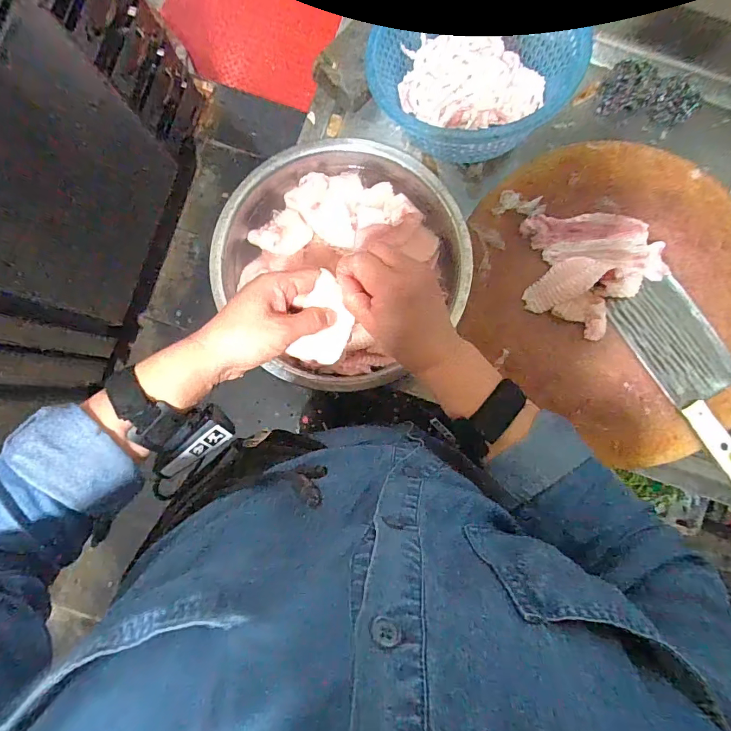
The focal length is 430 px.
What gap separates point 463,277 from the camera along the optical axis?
48.6 cm

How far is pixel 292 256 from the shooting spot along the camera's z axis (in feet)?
1.69

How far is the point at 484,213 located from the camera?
0.55 metres

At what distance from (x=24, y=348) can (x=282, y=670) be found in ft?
3.36

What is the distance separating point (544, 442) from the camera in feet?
1.08

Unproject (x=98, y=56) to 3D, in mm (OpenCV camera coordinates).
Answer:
(-613, -709, 979)

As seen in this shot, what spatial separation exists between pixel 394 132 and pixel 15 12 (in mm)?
659

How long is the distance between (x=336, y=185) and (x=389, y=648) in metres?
0.50

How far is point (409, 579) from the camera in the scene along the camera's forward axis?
0.18m

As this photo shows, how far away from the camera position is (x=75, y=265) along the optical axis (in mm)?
963

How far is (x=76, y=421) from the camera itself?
29.6 centimetres

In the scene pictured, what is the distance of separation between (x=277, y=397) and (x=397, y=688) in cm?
123.1

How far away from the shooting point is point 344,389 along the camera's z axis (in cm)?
47.1

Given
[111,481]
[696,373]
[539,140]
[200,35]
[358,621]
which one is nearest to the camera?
[358,621]

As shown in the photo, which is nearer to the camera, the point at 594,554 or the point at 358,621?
the point at 358,621

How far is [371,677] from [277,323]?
254 millimetres

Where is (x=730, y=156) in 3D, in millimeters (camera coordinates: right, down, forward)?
(517, -296, 605)

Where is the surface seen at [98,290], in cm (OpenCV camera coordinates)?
(-65.1, -18.3, 104.0)

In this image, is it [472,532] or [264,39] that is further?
[264,39]

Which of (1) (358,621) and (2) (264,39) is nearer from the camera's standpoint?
(1) (358,621)

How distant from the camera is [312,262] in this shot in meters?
0.53

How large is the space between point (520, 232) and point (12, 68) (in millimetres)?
873

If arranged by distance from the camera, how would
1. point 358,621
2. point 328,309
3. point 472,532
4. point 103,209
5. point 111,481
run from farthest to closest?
point 103,209
point 328,309
point 111,481
point 472,532
point 358,621
